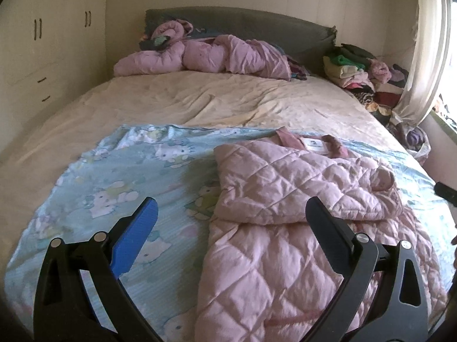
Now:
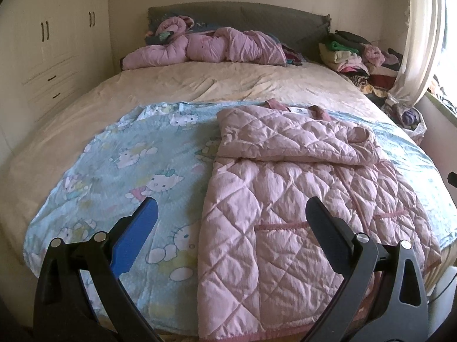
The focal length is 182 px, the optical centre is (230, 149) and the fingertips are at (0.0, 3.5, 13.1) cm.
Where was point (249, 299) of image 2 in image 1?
out of view
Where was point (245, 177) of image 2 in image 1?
[253, 255]
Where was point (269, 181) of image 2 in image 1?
[284, 260]
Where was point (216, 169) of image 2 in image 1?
[213, 238]
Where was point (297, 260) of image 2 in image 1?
out of view
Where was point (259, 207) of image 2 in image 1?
[270, 296]
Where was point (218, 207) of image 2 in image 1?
[218, 300]
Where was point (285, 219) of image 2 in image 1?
[301, 308]
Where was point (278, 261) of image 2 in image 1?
out of view
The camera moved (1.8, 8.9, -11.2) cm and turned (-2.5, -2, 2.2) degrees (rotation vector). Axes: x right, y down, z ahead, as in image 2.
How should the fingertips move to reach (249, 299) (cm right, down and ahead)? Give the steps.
In image 1: out of view, so can't triangulate
Depth by eye ≈ 18.3 cm
Right of the camera ≈ 2.6 cm
Down from the camera ≈ 20.2 cm
Offset = (right, down, depth) − fingertips = (2.6, 20.2, 18.3) − (0.0, 3.5, 13.1) = (2.6, 16.7, 5.2) cm
Between the fingers? no
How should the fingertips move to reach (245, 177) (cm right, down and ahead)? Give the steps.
In image 1: (253, 255)
Lens distortion: too large to triangulate
Depth by eye ≈ 34.7 cm
Right of the camera = (x − centre x) × depth / focal length = (245 − 230) × 34.7 / 182 = 2.9 cm
Down from the camera = (y − centre y) × depth / focal length = (177 − 149) × 34.7 / 182 = 5.3 cm
Offset = (right, down, depth) − fingertips = (2.9, 5.3, 34.7) − (0.0, 3.5, 13.1) = (2.9, 1.8, 21.6) cm
Between the fingers? no
